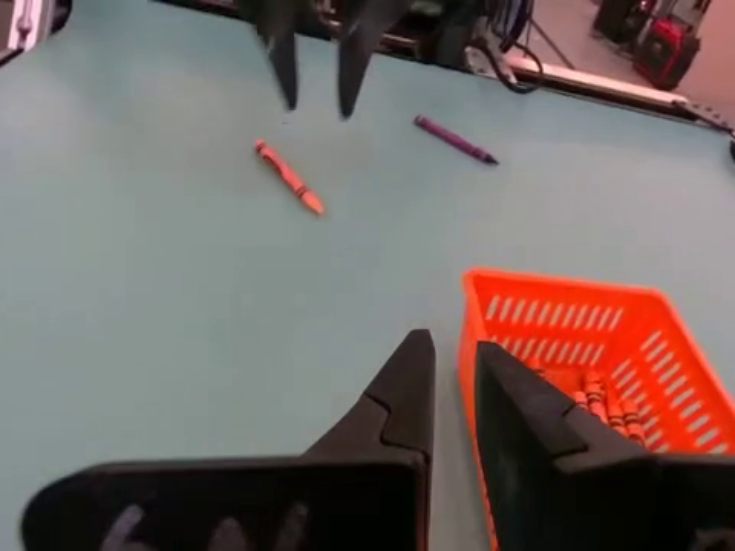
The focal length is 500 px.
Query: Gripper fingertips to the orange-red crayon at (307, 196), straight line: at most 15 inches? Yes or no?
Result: yes
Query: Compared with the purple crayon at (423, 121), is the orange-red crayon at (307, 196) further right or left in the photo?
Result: left
